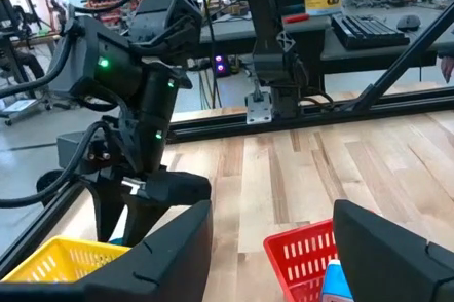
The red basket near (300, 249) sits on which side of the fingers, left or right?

right

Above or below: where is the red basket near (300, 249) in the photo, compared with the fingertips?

below

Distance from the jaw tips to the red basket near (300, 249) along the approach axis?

0.164 m

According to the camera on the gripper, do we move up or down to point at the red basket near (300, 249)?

down

